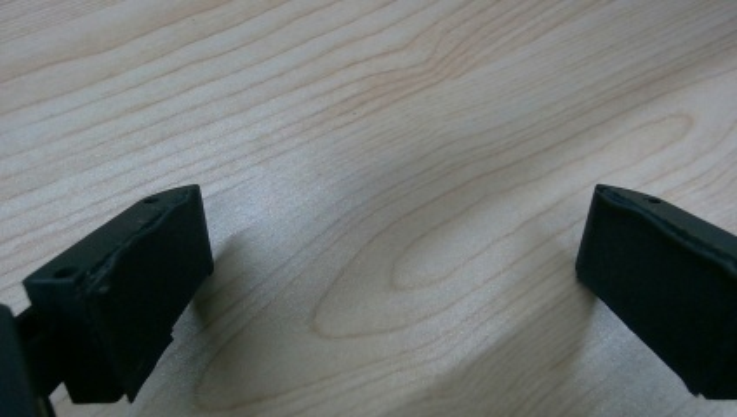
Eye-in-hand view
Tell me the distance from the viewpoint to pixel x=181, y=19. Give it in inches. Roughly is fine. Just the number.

5

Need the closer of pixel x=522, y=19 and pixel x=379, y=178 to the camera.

pixel x=379, y=178

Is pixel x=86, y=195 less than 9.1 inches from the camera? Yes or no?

Yes.

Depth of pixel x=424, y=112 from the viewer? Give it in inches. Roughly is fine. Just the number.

5

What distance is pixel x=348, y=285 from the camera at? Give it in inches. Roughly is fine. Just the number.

4

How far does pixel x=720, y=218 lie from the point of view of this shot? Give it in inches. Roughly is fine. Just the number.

4

